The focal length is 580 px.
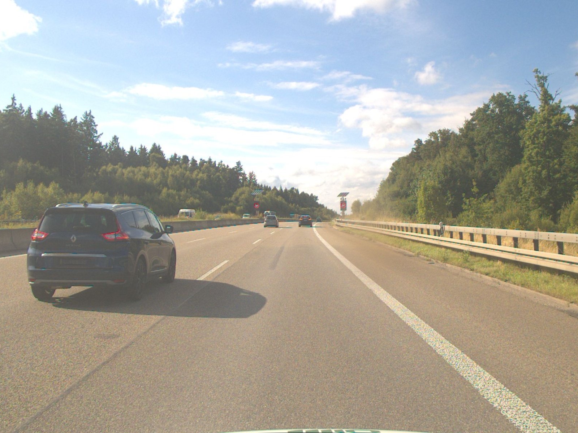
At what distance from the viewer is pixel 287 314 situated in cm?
915

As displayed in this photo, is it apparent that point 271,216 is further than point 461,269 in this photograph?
Yes

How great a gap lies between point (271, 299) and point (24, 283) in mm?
4334

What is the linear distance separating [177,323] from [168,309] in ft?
4.03

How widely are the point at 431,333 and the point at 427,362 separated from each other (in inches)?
67.1

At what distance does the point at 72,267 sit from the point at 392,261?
13890 mm

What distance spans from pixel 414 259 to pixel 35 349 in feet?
53.2

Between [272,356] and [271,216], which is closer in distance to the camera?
[272,356]

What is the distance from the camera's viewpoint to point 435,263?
19.6 m

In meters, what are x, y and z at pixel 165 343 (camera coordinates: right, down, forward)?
(-1.45, 1.43, 6.91)

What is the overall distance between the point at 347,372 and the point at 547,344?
2929 millimetres

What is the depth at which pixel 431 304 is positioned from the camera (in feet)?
33.0

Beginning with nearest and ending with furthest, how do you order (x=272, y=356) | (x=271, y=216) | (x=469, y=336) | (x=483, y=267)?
1. (x=272, y=356)
2. (x=469, y=336)
3. (x=483, y=267)
4. (x=271, y=216)

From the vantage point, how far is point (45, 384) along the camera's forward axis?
527 centimetres

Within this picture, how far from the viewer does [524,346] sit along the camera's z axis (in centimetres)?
698

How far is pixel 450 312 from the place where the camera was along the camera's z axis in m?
9.41

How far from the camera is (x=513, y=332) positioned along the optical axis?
25.8 ft

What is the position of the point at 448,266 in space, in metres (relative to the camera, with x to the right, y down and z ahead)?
(5.15, 1.54, 18.78)

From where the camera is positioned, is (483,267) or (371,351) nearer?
(371,351)

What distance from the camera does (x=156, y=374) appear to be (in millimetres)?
5760

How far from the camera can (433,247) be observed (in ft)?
78.6

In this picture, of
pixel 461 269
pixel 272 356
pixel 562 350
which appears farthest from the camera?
pixel 461 269

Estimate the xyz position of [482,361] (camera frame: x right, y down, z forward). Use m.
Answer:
(2.06, 1.47, 6.16)
